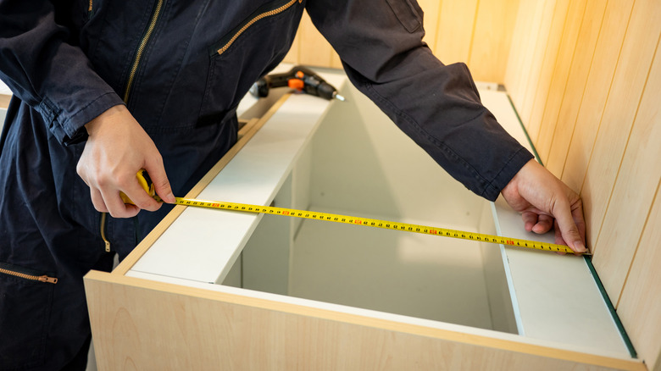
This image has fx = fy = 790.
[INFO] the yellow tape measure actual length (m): 0.59
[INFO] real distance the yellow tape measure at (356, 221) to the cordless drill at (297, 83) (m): 0.60
